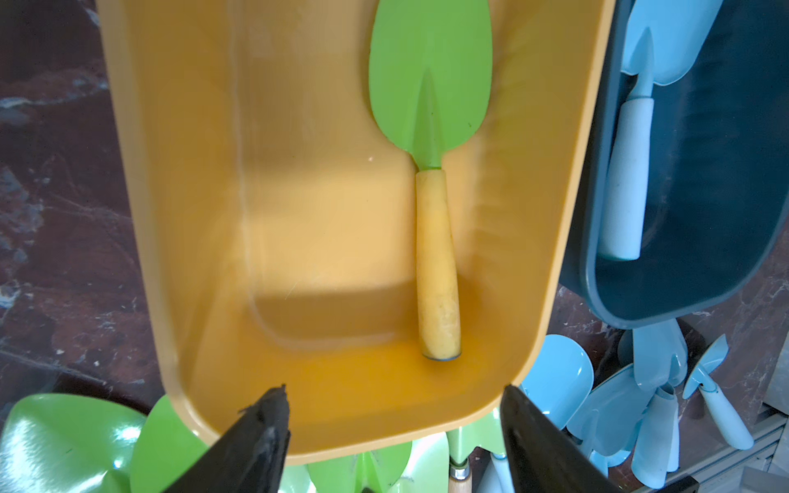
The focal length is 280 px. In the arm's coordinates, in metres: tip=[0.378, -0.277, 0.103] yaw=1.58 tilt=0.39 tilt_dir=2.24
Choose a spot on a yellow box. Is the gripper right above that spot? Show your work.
Yellow box: at (333, 307)
Spot straight below the gripper: (351, 299)
Error right in the picture ~ -0.011 m
Error up in the picture ~ -0.004 m
Picture right, in the arm's axes = (cos(yaw), sin(yaw)) = (cos(1.58), sin(1.58)) = (-0.009, 1.000)
Picture up, in the arm's axes = (-sin(yaw), cos(yaw)) = (-1.000, -0.009)
Move = error right * picture right + error up * picture up = -0.011 * (-0.009, 1.000) + (-0.004) * (-1.000, -0.009) = (0.004, -0.011) m
New position = tip + move = (0.378, -0.277) + (0.004, -0.011) = (0.382, -0.288) m
Distance to move = sqrt(0.004**2 + (-0.011)**2) = 0.012 m
Lined up (within 0.02 m)? 0.012 < 0.02, so yes
